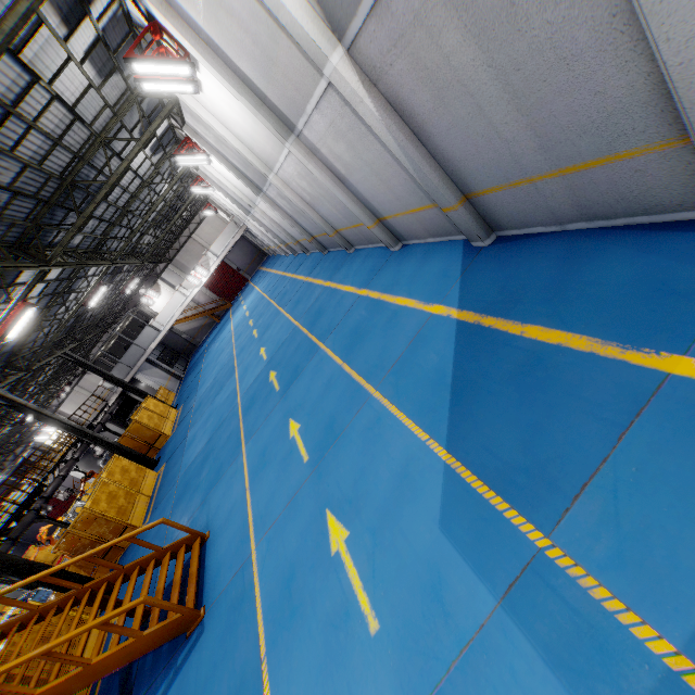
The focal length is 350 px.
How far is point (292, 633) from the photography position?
4.83 meters

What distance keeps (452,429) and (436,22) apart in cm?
488

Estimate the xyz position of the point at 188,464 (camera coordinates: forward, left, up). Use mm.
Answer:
(14289, 6542, -4800)

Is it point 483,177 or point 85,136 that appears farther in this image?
point 85,136

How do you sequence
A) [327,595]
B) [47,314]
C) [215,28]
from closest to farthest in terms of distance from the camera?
[327,595] → [215,28] → [47,314]

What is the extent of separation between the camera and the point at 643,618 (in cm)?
247

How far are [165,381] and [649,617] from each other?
3657 cm

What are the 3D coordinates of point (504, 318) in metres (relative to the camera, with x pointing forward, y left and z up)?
(5.28, -2.38, 0.44)

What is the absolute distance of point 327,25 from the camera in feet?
16.3

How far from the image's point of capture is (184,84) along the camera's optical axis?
9.56 m

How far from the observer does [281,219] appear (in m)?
18.7

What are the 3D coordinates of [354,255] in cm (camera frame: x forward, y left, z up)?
(1359, -28, 359)

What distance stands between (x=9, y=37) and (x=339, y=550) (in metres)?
9.40

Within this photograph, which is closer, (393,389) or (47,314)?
(393,389)

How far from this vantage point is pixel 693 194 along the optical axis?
3.69m

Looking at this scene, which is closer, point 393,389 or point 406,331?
point 393,389

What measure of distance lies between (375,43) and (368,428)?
19.0ft

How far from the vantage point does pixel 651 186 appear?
12.8 feet

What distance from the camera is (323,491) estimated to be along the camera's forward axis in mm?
6215

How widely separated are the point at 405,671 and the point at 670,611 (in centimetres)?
240

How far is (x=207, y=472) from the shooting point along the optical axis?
11.7m

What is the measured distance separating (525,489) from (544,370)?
1455mm

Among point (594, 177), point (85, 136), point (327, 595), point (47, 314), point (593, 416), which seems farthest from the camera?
point (47, 314)
